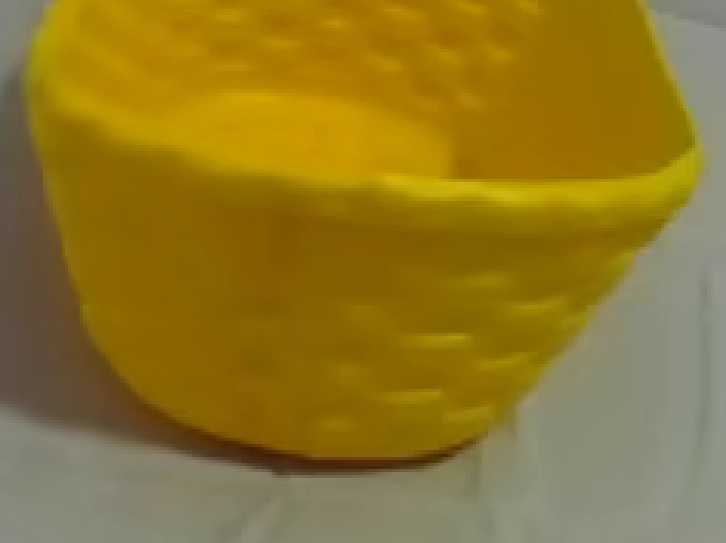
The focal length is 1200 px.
Q1. Can you see whether the spot at pixel <511, 195> or the spot at pixel <282, 146> is farther from the camera?
A1. The spot at pixel <282, 146>.

Q2. What's the camera depth reading for the spot at pixel <156, 325>, in centimetres?
A2. Roughly 34.1 centimeters.

Q3. which of the spot at pixel <13, 81> and the spot at pixel <607, 408> does the camera see from farther away
A3. The spot at pixel <13, 81>.

Q4. Depth of the spot at pixel <16, 251> from the viewer, in centimetres?
A4. Roughly 44.0 centimeters.

